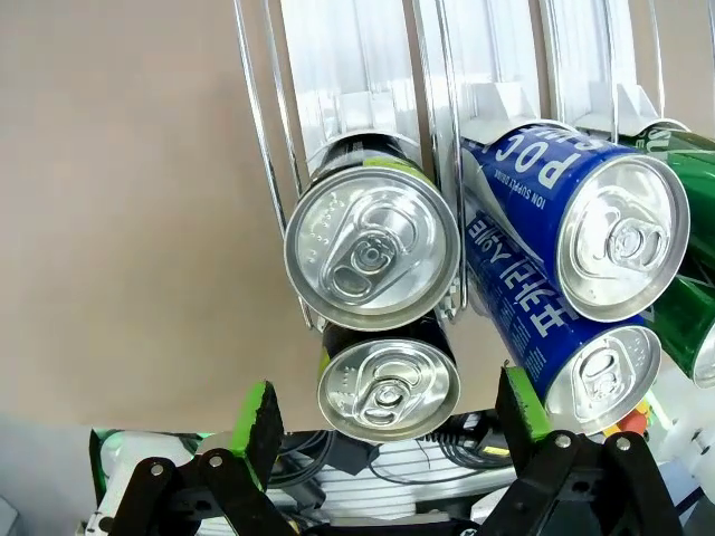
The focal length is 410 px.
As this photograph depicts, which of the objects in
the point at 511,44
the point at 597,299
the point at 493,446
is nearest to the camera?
the point at 597,299

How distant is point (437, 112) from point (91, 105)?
0.215 metres

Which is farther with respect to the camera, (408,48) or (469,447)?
(469,447)

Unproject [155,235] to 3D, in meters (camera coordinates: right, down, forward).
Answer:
(-0.132, -0.025, 0.244)

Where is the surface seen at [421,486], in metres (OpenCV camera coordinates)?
(0.103, 0.340, 0.579)

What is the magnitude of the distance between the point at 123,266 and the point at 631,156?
29.2cm

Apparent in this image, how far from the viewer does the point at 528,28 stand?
7.32 inches

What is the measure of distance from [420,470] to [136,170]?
54.9 centimetres

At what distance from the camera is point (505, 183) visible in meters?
0.136

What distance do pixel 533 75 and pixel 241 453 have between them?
0.759 feet

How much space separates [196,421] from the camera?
319 mm

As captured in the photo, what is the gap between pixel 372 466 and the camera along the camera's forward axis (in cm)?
55.0

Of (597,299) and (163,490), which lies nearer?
(163,490)

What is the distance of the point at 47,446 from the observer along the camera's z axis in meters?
1.662

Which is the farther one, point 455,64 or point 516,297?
point 455,64

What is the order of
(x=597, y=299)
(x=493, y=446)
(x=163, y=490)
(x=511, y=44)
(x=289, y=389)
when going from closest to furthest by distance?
(x=163, y=490) → (x=597, y=299) → (x=511, y=44) → (x=289, y=389) → (x=493, y=446)

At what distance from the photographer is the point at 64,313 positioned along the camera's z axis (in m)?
0.271

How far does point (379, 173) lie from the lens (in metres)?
0.109

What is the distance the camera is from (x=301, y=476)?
511 millimetres

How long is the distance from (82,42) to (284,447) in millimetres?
505

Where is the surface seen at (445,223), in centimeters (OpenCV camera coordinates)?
(2.5, -1.4, 11.2)

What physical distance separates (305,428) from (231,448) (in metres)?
0.233

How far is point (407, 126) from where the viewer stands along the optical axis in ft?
0.698
